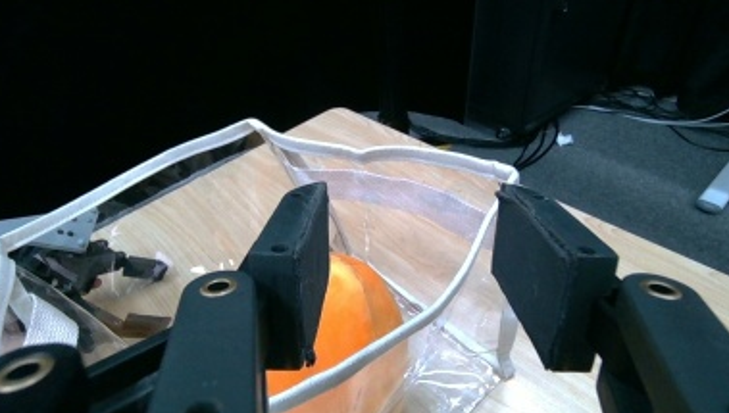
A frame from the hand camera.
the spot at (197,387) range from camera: 2.0 inches
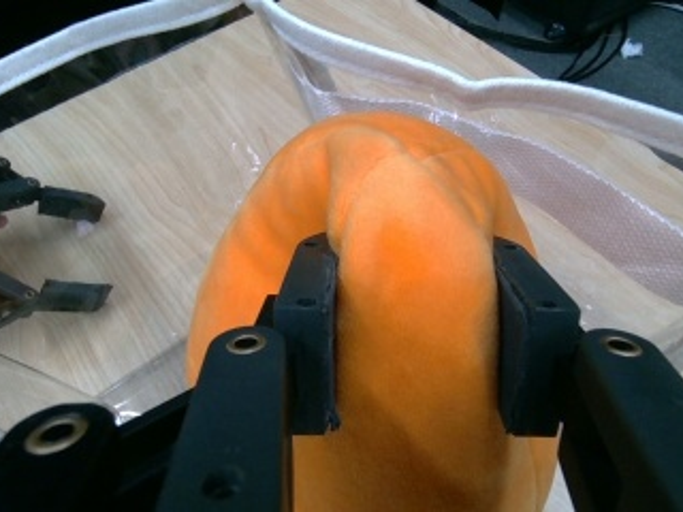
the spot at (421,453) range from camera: 3.4 inches
